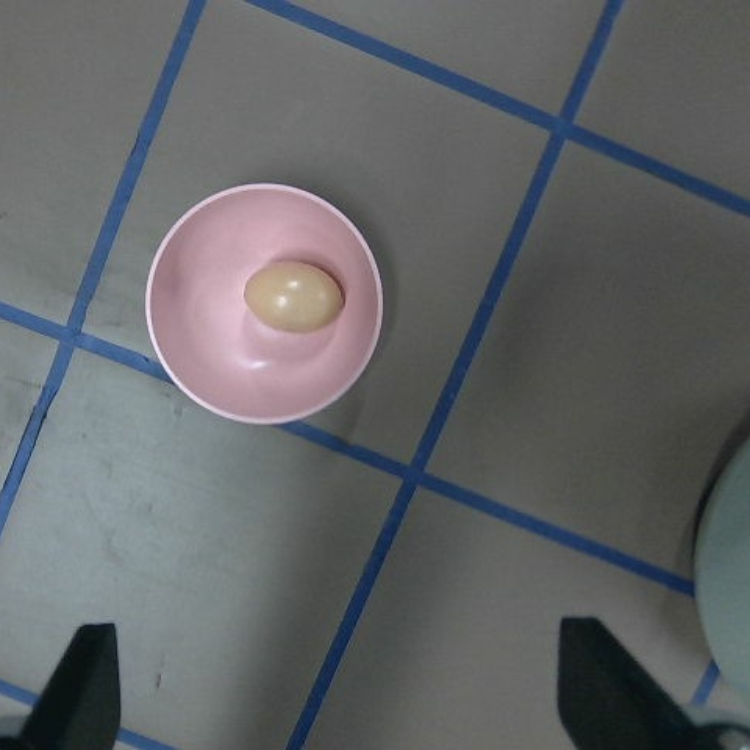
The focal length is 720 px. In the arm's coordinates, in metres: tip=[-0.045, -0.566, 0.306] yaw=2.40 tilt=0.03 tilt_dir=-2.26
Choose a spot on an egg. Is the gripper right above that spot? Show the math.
Egg: pixel (291, 296)
Where the gripper would land: (296, 427)
Offset right in the image ≈ -0.003 m
Offset up in the image ≈ 0.085 m
Image right, in the arm's axes = (cos(yaw), sin(yaw)) = (cos(2.40), sin(2.40)) = (-0.737, 0.675)
Image up, in the arm's axes = (-sin(yaw), cos(yaw)) = (-0.675, -0.737)
Move = offset right × image right + offset up × image up = -0.003 × (-0.737, 0.675) + 0.085 × (-0.675, -0.737) = (-0.055, -0.065) m
Goal = tip + move = (-0.045, -0.566) + (-0.055, -0.065) = (-0.100, -0.631) m
Length of the move = √((-0.055)² + (-0.065)²) = 0.085 m
Lined up (within 0.02 m)? 0.085 ≥ 0.02, so no
